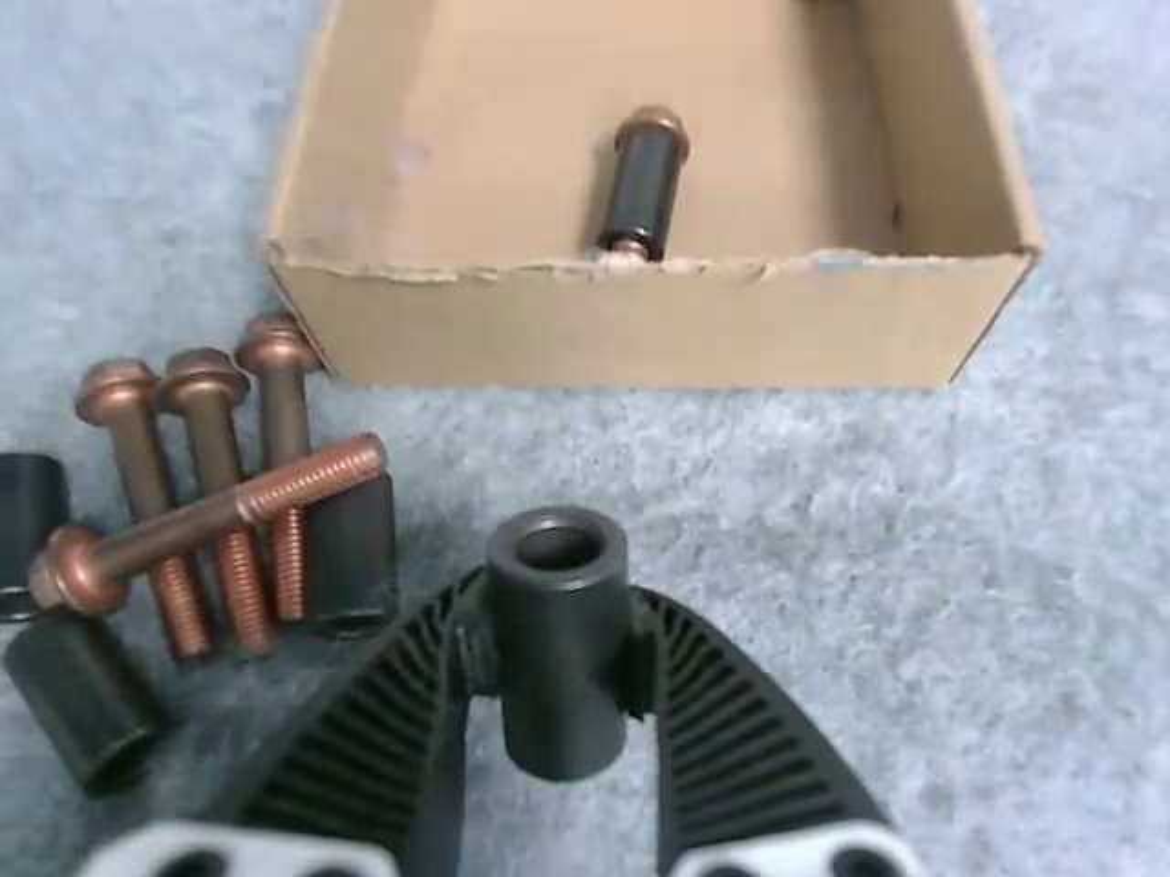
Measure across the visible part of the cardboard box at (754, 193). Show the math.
Actual size ≈ 15.3 cm
Endpoints: (276, 193), (1030, 193)
Size in the image = 1030 - 276 = 754 px
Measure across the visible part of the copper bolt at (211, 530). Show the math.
Actual size ≈ 6.6 cm
Endpoints: (30, 586), (348, 489)
Size in the image = √((348 - 30)² + (586 - 489)²) = 332 px
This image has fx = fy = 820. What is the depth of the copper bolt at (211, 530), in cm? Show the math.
Depth = focal length × actual size / size in the image = 820 × 6.6 / 332 = 16.3 cm
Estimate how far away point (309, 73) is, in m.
0.187
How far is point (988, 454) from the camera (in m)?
0.197
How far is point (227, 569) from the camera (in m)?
0.175
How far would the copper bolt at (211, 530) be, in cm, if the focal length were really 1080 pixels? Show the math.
Depth = focal length × actual size / size in the image = 1080 × 6.6 / 332 = 21.5 cm
